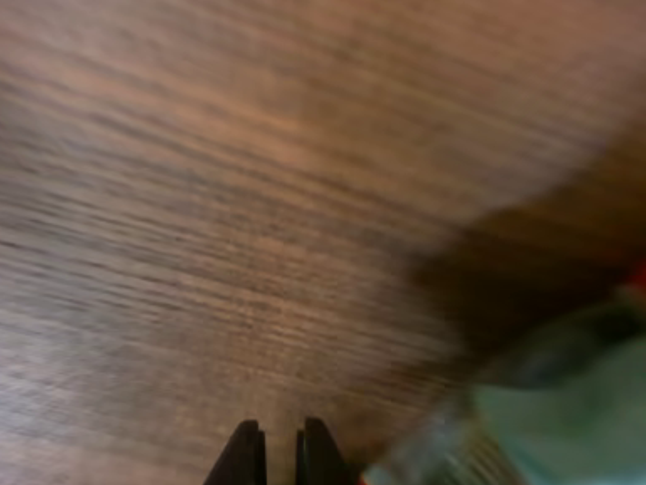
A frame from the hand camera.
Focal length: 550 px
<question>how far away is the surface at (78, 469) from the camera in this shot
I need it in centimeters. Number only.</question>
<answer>11.4</answer>
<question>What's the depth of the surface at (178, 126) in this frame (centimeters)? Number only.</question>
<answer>9.7</answer>
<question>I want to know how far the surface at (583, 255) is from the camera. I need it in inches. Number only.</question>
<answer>4.4</answer>
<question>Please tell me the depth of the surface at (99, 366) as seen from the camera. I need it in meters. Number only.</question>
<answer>0.108</answer>
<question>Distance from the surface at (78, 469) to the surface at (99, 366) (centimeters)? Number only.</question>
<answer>2.6</answer>
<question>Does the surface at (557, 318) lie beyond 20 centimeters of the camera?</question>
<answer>no</answer>
